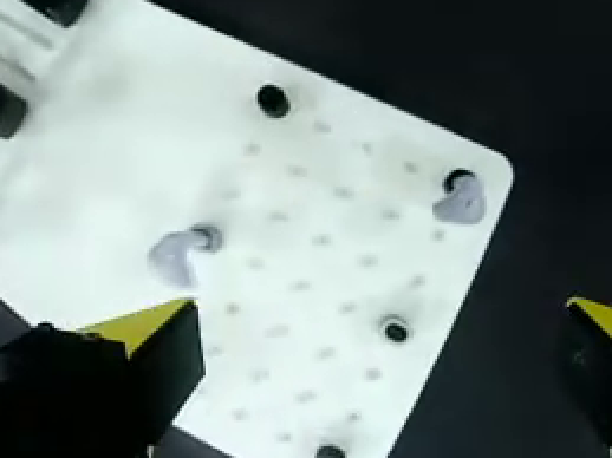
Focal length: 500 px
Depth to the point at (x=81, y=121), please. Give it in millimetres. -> 212 millimetres
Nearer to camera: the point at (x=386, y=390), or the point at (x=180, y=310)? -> The point at (x=180, y=310)
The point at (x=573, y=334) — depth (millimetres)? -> 95 millimetres
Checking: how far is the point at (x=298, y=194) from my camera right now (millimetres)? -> 198 millimetres
